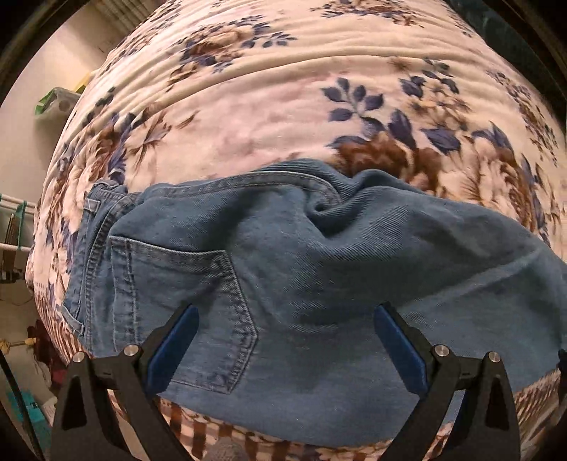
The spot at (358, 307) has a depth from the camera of 138mm.
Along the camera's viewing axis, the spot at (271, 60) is 201mm out.
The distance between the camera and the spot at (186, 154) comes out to 201mm.
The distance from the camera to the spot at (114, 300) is 163mm.
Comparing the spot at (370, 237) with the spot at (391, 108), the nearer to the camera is the spot at (370, 237).
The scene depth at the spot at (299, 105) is 190mm.
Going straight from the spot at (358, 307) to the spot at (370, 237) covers 51mm.
